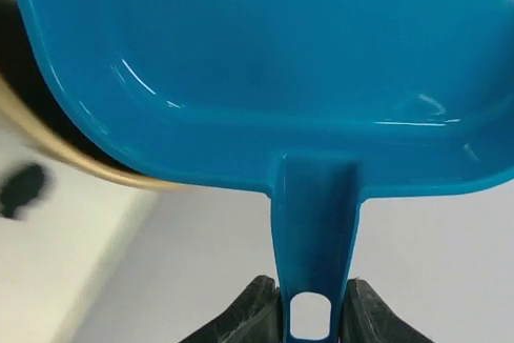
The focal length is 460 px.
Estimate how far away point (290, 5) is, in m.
0.11
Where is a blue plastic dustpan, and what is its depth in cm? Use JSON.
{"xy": [326, 91], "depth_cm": 11.4}
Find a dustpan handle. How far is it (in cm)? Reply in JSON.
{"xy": [316, 184], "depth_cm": 10.5}
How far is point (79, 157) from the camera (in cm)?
18.3
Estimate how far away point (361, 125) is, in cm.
11.5
